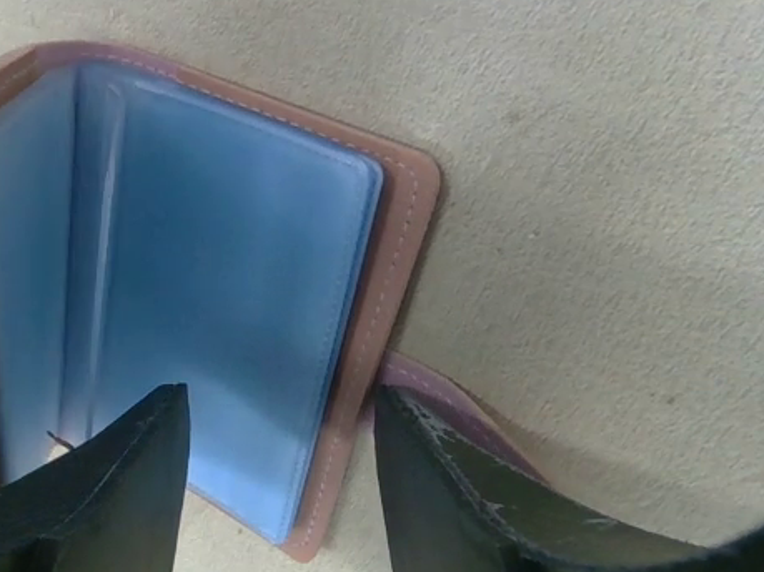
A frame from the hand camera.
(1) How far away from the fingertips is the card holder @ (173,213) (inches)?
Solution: 1.8
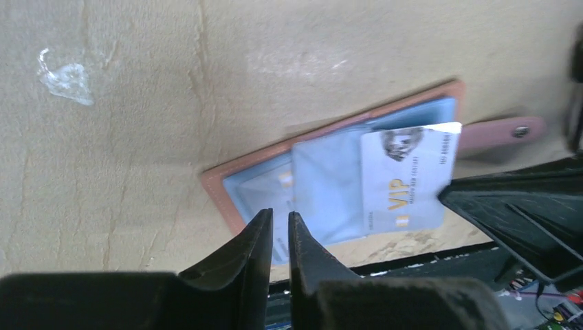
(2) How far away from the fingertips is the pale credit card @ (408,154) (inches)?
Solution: 3.3
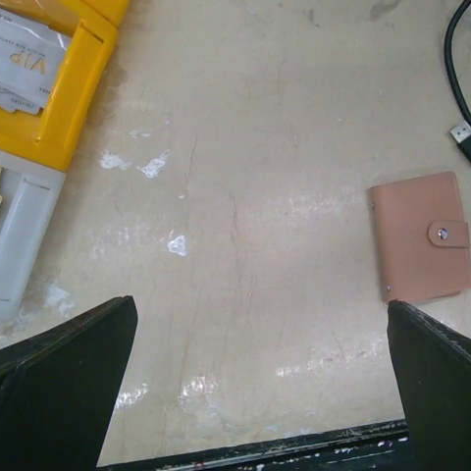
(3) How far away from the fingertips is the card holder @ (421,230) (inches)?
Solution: 10.0
